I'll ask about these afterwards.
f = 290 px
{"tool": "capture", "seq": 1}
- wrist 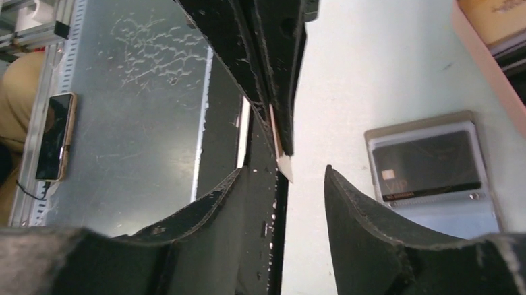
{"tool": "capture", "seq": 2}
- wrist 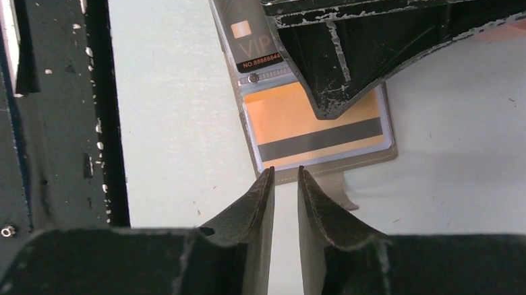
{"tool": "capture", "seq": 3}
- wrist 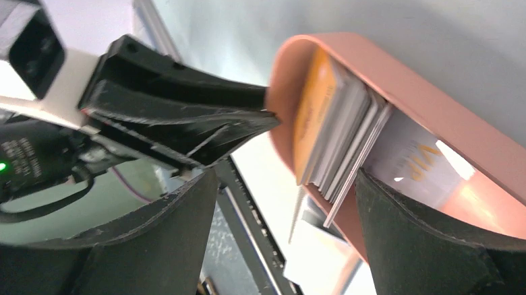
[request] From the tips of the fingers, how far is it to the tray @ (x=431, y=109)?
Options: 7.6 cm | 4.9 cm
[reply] 7.6 cm
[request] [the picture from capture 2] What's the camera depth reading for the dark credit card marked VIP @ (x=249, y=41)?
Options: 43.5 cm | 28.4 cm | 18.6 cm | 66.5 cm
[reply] 18.6 cm
